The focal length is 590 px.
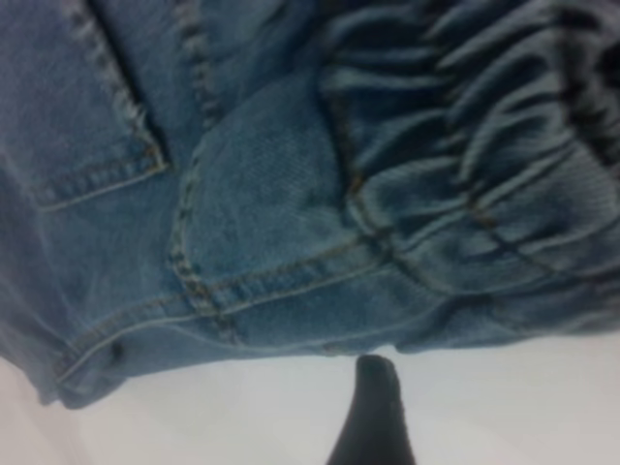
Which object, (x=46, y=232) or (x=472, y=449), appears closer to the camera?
(x=472, y=449)

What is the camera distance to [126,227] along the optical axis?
8.69 inches

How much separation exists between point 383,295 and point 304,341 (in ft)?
0.105

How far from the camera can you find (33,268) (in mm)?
289

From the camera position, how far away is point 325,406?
23.0 cm

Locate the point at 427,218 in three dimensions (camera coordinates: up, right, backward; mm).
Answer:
(4, 23, -109)

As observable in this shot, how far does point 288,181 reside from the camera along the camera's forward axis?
125 millimetres

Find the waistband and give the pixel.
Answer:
(484, 194)

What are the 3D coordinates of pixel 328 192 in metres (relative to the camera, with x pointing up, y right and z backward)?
(0.009, 0.005, -0.119)

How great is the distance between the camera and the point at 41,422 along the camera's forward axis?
463 mm

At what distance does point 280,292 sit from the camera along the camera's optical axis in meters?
0.144

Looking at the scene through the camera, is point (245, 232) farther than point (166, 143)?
No

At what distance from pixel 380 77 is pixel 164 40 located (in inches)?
3.55

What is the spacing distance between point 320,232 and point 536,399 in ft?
0.288

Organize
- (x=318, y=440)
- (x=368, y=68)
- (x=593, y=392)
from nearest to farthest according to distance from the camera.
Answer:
(x=368, y=68)
(x=593, y=392)
(x=318, y=440)

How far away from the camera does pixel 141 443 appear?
1.178 feet

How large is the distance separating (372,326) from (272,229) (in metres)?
0.032

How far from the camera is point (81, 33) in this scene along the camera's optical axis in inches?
7.41
